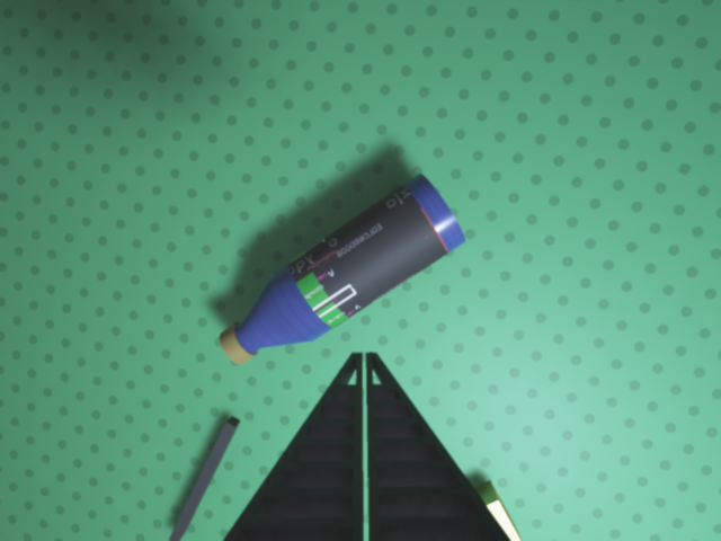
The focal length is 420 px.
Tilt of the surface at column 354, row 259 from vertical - 83°
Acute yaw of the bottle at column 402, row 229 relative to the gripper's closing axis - 33°
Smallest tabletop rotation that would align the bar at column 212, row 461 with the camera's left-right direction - 63°
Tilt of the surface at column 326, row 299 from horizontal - 16°
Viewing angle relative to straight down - 6°
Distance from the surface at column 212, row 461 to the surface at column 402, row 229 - 10 inches
